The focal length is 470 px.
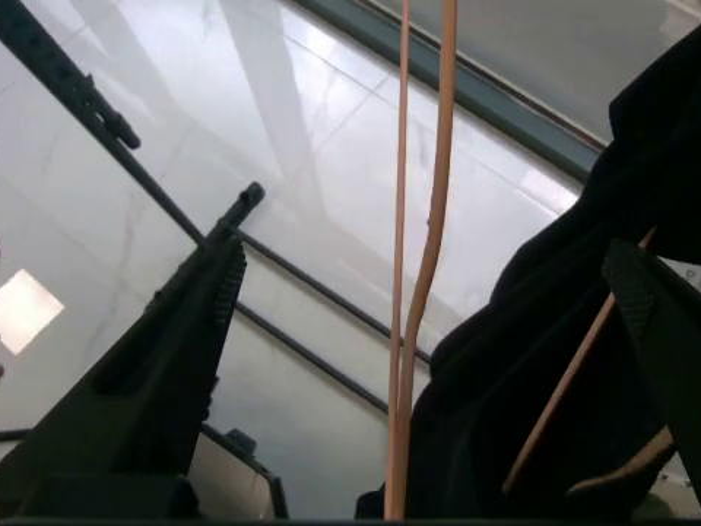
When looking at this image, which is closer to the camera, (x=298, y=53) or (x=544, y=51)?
(x=544, y=51)

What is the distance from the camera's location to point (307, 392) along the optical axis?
1.047 metres

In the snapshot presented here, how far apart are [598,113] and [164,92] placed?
1.075 metres

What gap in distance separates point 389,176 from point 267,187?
0.298m

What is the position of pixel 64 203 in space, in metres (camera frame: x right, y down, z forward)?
(-0.696, -0.145, 1.208)

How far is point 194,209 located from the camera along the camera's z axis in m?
1.181

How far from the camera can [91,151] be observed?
1243 millimetres

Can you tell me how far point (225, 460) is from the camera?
79.9cm

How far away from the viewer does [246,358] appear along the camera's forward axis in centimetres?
107.8

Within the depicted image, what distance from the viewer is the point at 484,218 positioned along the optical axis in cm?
111.2

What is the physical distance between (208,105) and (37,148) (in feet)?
1.452

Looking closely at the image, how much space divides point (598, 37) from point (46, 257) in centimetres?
130.9

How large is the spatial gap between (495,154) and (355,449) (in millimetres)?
768

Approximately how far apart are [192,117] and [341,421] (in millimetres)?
841

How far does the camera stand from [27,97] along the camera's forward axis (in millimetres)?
1295

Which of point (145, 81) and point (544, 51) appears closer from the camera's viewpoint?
point (544, 51)

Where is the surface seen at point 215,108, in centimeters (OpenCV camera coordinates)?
(-34.4, -39.7, 124.5)

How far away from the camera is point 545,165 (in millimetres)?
1132

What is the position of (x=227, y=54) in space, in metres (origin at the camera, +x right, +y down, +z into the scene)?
(-0.325, -0.554, 1.283)

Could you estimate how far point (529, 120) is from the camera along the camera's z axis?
3.660 ft
